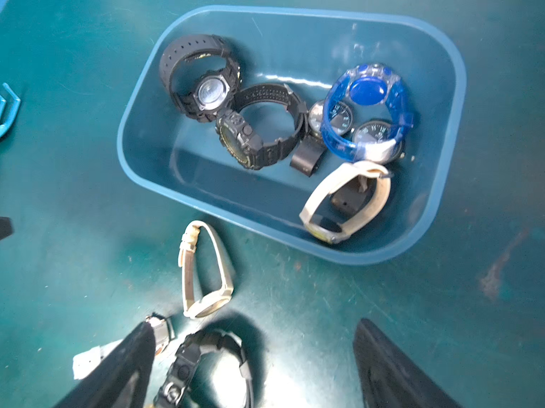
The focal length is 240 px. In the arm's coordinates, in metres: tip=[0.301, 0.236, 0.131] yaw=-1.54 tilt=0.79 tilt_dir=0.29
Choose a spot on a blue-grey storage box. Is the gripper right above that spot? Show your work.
Blue-grey storage box: pixel (297, 46)
Where the gripper would land: (283, 310)
Gap right in the image ≈ 0.025 m
Gap up in the image ≈ 0.210 m
Image right, in the arm's axes = (cos(yaw), sin(yaw)) = (cos(-1.54), sin(-1.54)) = (0.031, -1.000)
Image up, in the arm's axes = (-sin(yaw), cos(yaw)) = (1.000, 0.031)
Move = gap right × image right + gap up × image up = 0.025 × (0.031, -1.000) + 0.210 × (1.000, 0.031) = (0.211, -0.018) m
New position = tip + move = (0.301, 0.236) + (0.211, -0.018) = (0.512, 0.218) m
Distance to move = √(0.211² + (-0.018)²) = 0.212 m
Lined up (within 0.02 m)? 0.212 ≥ 0.02, so no
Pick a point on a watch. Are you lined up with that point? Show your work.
Watch: pixel (256, 153)
Where the gripper would land: (283, 310)
Gap right in the image ≈ -0.011 m
Gap up in the image ≈ 0.115 m
Image right, in the arm's axes = (cos(yaw), sin(yaw)) = (cos(-1.54), sin(-1.54)) = (0.031, -1.000)
Image up, in the arm's axes = (-sin(yaw), cos(yaw)) = (1.000, 0.031)
Move = gap right × image right + gap up × image up = -0.011 × (0.031, -1.000) + 0.115 × (1.000, 0.031) = (0.115, 0.015) m
New position = tip + move = (0.301, 0.236) + (0.115, 0.015) = (0.416, 0.251) m
Distance to move = √(0.115² + 0.015²) = 0.116 m
Lined up (within 0.02 m)? 0.116 ≥ 0.02, so no
